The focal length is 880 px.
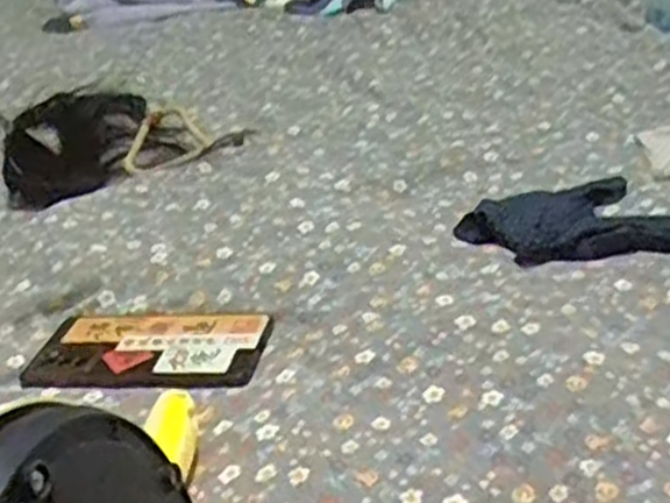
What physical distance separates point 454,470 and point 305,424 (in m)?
0.095

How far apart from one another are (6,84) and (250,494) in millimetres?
869

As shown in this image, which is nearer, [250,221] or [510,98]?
[250,221]

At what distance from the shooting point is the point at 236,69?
1113 mm

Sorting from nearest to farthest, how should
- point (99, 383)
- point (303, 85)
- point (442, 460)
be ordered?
point (442, 460) → point (99, 383) → point (303, 85)

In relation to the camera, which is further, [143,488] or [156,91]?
[156,91]

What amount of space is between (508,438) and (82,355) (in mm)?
308

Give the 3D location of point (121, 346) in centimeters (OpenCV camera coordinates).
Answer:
(-15.1, 6.7, 62.9)

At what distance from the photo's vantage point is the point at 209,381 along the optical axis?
22.83 inches

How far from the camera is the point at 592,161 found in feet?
2.534

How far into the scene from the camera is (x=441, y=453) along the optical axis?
48.9 cm

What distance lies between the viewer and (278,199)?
0.763 m

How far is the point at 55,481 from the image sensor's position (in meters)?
0.299

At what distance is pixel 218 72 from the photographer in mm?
1106

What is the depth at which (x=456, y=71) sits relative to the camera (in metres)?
1.007

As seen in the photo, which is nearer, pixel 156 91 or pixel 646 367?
pixel 646 367

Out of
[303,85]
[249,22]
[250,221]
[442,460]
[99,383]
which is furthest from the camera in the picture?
[249,22]

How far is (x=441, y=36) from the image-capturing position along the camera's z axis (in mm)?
1122

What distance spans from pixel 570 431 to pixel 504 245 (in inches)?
8.22

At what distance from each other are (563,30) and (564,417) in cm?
67.9

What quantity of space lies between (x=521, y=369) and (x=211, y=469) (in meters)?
0.194

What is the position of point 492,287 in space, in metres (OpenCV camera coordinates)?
(0.112, 0.025, 0.623)

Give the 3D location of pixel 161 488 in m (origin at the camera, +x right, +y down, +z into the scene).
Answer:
(-0.074, 0.100, 0.377)
